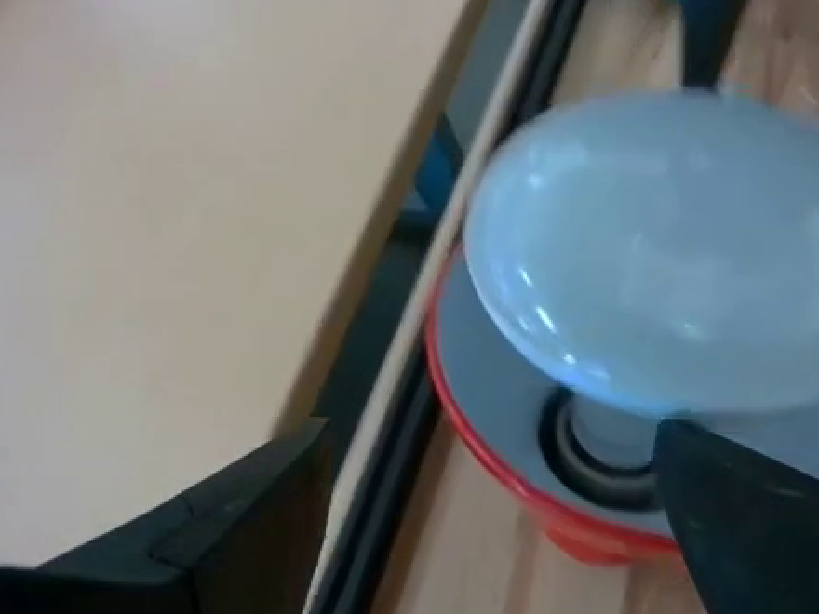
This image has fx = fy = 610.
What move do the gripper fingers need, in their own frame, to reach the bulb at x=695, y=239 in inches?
1.5 inches to the right, 1.3 inches up and 0.8 inches forward

